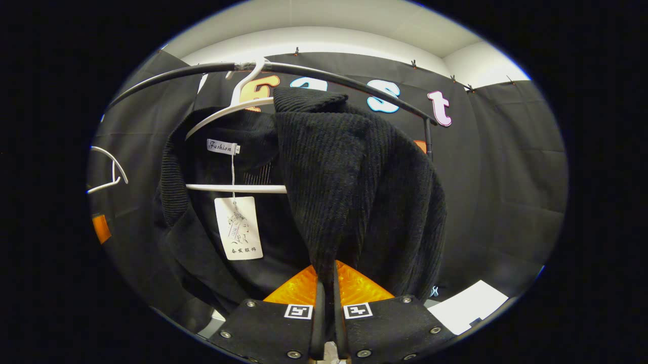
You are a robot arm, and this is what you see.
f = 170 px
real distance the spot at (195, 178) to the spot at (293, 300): 21.4 cm.
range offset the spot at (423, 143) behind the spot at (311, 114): 66.6 cm.
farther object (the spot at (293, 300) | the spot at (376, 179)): The spot at (376, 179).
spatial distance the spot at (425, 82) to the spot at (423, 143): 55.0 cm.
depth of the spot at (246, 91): 76.5 cm.
